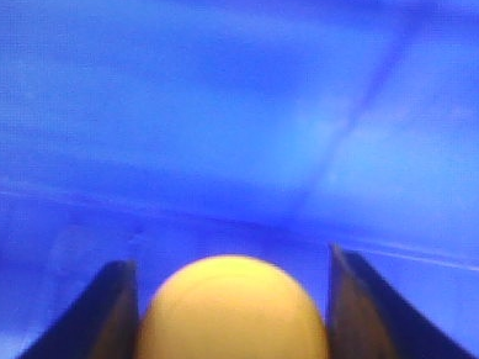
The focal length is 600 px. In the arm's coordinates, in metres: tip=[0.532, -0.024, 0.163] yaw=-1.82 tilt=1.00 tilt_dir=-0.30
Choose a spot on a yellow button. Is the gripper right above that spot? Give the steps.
Yellow button: pixel (234, 350)
Spot straight below the gripper: (233, 303)
Offset right in the image ≈ 0.000 m
Offset up in the image ≈ -0.011 m
Image right, in the arm's axes = (cos(yaw), sin(yaw)) = (cos(-1.82), sin(-1.82)) = (-0.247, -0.969)
Image up, in the arm's axes = (-sin(yaw), cos(yaw)) = (0.969, -0.247)
Move = offset right · image right + offset up · image up = 0.000 · (-0.247, -0.969) + (-0.011) · (0.969, -0.247) = (-0.011, 0.003) m
New position = tip + move = (0.532, -0.024) + (-0.011, 0.003) = (0.521, -0.021) m
Distance to move = √((-0.011)² + 0.003²) = 0.011 m
Lined up (within 0.02 m)? 0.011 < 0.02, so yes
